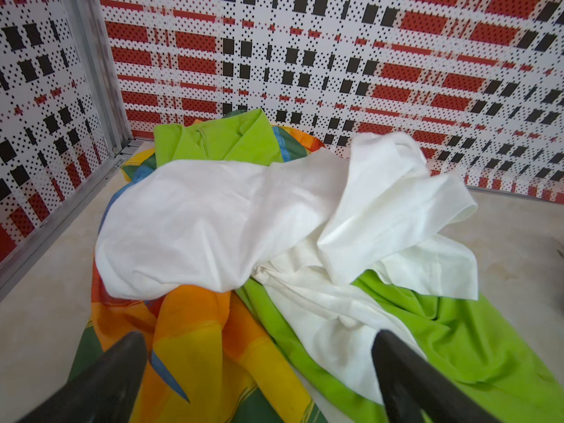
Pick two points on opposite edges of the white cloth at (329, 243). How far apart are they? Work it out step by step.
Physical size ≈ 30.3 cm
Edge pixels: (153, 172), (465, 298)
Apparent size = √((465 − 153)² + (298 − 172)²) = 336 px
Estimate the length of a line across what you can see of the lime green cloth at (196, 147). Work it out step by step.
Physical size ≈ 17.4 cm
Edge pixels: (155, 154), (274, 135)
Apparent size = √((274 − 155)² + (154 − 135)²) = 121 px
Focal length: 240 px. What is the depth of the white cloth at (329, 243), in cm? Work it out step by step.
Distance from the camera = focal length × physical size / apparent size = 240 × 30.3 / 336 = 21.6 cm
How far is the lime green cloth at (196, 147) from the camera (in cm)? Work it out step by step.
Distance from the camera = focal length × physical size / apparent size = 240 × 17.4 / 121 = 34.5 cm
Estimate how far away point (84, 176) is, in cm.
44.5
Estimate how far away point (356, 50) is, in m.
0.402
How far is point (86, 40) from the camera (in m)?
0.383
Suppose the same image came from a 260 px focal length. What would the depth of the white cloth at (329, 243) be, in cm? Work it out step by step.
Distance from the camera = focal length × physical size / apparent size = 260 × 30.3 / 336 = 23.4 cm
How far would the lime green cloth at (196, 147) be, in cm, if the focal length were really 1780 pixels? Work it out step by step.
Distance from the camera = focal length × physical size / apparent size = 1780 × 17.4 / 121 = 256.0 cm
